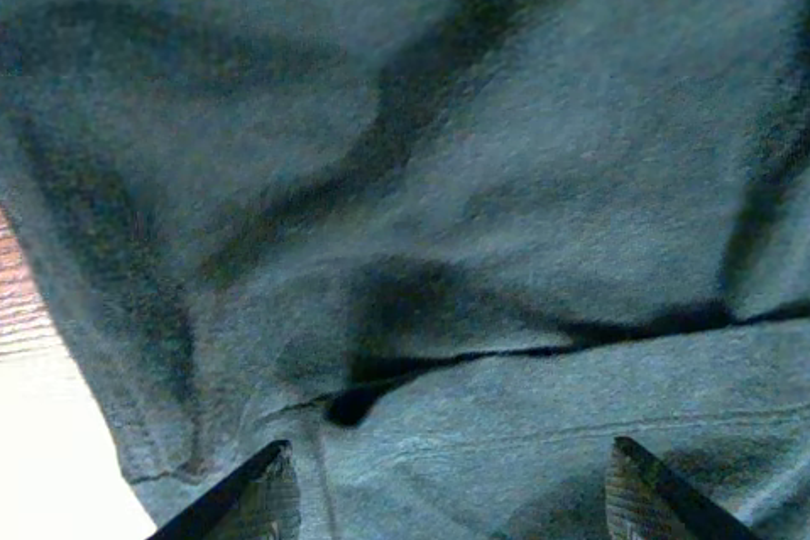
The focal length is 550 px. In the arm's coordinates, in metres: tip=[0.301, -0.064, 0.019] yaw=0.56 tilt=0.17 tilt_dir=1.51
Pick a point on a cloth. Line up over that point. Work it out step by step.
Cloth: at (584, 198)
Going straight down, the gripper lands at: (440, 387)
Offset right in the picture: about 0.030 m
Offset up in the picture: about 0.042 m
Picture right, in the arm's axes = (cos(yaw), sin(yaw)) = (cos(0.56), sin(0.56)) = (0.847, 0.531)
Picture up, in the arm's axes = (-sin(yaw), cos(yaw)) = (-0.531, 0.847)
Move = offset right * picture right + offset up * picture up = 0.030 * (0.847, 0.531) + 0.042 * (-0.531, 0.847) = (0.003, 0.052) m
New position = tip + move = (0.301, -0.064) + (0.003, 0.052) = (0.304, -0.012) m
Distance to move = sqrt(0.003^2 + 0.052^2) = 0.052 m
Lined up to begin with (within 0.02 m)? 0.052 >= 0.02, so no
